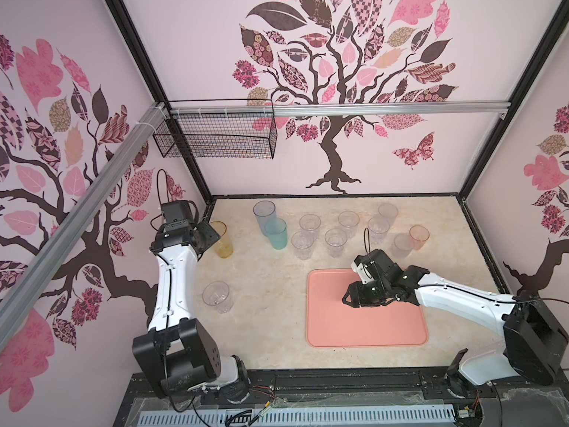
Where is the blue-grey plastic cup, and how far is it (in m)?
(264, 211), 1.043 m
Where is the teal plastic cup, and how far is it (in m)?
(276, 229), 1.083 m
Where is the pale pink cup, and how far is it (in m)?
(403, 245), 1.051 m
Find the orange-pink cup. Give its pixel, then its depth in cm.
(419, 234), 100.6 cm
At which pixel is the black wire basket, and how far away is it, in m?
(253, 135), 0.811 m
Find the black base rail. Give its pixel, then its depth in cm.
(151, 401), 74.8 cm
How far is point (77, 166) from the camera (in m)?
0.614
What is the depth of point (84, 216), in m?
0.588
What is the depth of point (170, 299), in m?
0.451
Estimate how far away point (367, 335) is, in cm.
83.8
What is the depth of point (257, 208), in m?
1.018
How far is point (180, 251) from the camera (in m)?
0.526
